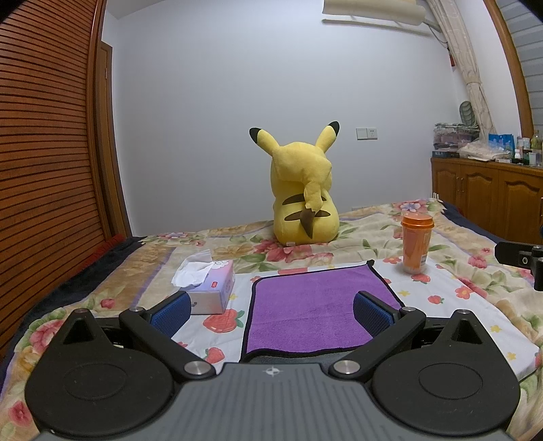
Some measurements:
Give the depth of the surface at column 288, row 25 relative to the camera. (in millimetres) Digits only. 1454
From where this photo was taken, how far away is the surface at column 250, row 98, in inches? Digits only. 64.6
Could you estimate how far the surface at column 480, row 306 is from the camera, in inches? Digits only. 14.0
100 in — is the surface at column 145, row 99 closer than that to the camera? yep
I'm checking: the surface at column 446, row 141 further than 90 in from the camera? nope
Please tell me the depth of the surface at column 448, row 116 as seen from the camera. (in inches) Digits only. 64.0
